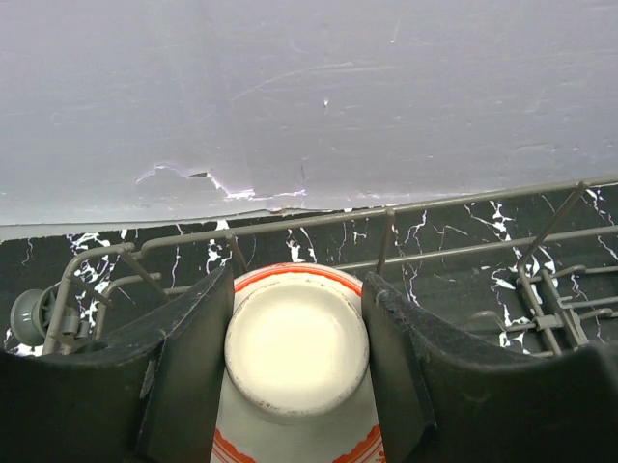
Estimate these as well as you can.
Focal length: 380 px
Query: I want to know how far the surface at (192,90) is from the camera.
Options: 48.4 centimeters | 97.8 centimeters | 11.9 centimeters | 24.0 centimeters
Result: 24.0 centimeters
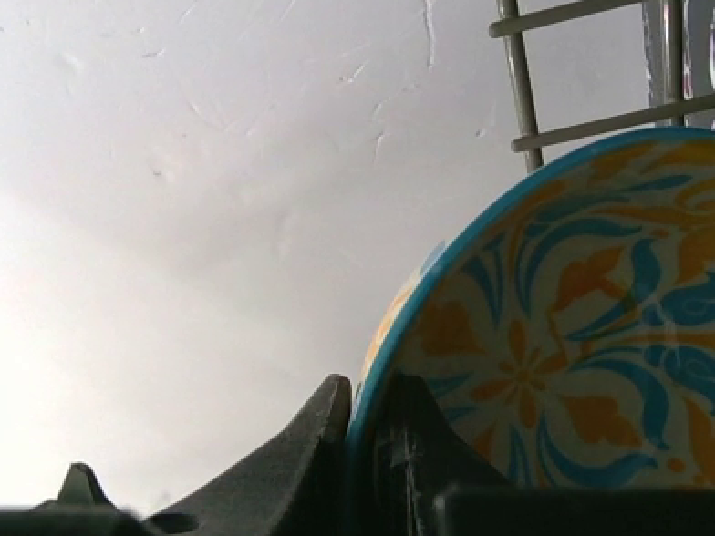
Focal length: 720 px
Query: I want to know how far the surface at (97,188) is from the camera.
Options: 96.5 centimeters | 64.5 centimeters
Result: 64.5 centimeters
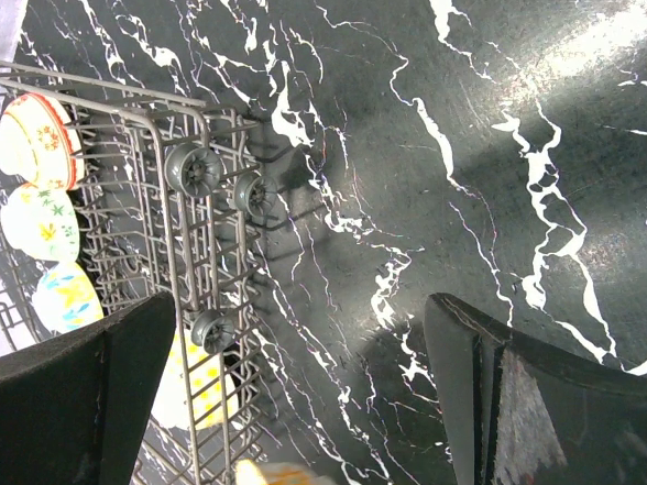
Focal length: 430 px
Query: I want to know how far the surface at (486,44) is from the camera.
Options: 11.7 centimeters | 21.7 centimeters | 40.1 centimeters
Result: 21.7 centimeters
